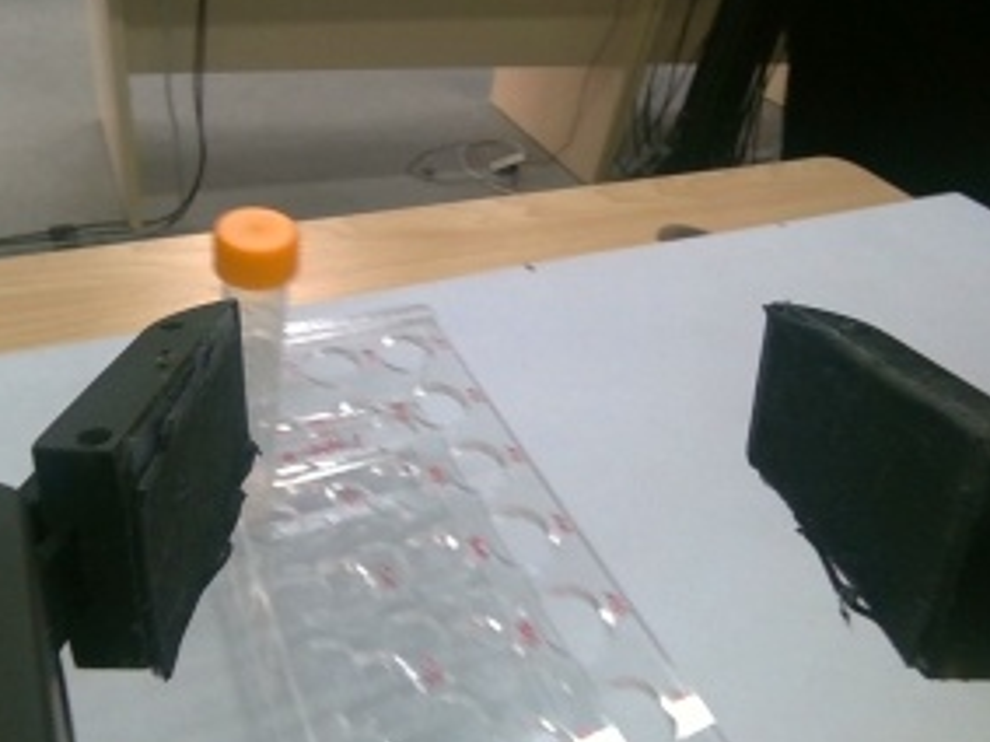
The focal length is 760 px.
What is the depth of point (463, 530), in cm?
18.9
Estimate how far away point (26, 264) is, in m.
0.388
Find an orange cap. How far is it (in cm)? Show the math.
Pixel: (257, 236)
Edges: (215, 248), (295, 248)
Span in pixels = 295 - 215 = 80 px
True span ~ 1.9 cm
Depth = focal length * true span / span in pixels = 760 * 1.9 / 80 = 18.1 cm
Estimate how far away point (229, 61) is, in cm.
142.2
